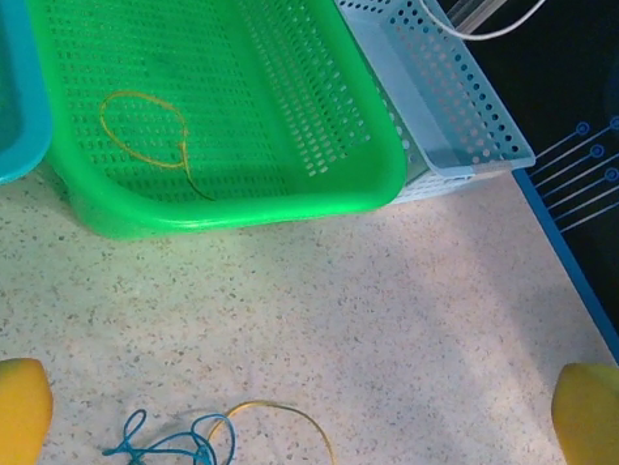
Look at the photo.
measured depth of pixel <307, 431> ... 354 mm
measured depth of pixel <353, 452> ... 367 mm
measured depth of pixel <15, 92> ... 227 mm
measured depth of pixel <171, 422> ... 305 mm
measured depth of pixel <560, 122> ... 716 mm
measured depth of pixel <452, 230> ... 565 mm
